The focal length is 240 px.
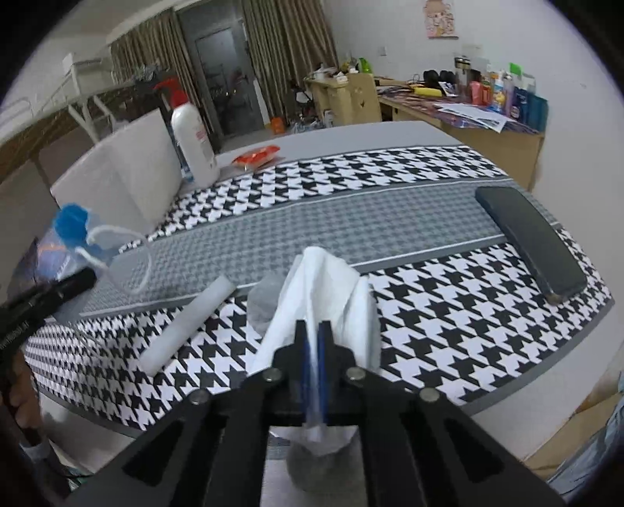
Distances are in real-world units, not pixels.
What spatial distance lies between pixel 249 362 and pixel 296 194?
0.204 metres

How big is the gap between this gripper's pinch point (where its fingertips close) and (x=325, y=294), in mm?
22

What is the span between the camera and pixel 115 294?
0.223m

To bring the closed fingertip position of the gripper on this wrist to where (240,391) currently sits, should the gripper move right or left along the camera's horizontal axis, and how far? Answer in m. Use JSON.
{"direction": "left", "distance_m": 0.025}

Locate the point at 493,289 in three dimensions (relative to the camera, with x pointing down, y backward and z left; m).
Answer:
(0.019, -0.151, -0.144)

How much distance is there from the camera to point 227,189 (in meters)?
0.331

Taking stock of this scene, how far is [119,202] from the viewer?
24.2cm

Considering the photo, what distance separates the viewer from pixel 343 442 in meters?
0.096

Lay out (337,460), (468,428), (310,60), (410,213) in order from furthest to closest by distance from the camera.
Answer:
(310,60), (410,213), (337,460), (468,428)

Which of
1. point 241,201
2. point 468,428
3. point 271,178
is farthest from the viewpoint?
point 271,178

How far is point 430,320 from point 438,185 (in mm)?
190

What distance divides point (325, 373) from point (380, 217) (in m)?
0.182

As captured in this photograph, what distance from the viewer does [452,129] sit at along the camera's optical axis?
0.464 m

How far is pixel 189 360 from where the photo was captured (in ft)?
0.509

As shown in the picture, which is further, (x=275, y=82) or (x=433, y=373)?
(x=275, y=82)

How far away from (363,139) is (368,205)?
224 mm

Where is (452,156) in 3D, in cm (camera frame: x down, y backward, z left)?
(-17.6, -30.9, -22.7)

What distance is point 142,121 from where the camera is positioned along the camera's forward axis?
0.825ft

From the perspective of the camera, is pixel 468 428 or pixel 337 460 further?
pixel 337 460

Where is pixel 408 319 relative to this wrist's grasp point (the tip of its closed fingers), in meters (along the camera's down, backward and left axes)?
(0.000, -0.023, -0.065)

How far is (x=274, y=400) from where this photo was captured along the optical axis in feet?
0.231

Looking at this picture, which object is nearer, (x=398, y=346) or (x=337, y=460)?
(x=337, y=460)

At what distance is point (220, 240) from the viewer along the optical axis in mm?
248

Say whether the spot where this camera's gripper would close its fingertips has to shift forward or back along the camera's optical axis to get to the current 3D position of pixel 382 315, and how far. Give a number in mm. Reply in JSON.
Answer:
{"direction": "forward", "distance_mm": 28}

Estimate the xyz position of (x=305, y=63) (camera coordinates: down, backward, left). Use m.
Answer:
(-2.968, -2.573, 0.107)

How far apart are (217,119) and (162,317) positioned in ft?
13.428

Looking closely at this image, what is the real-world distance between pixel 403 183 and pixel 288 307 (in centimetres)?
22.3
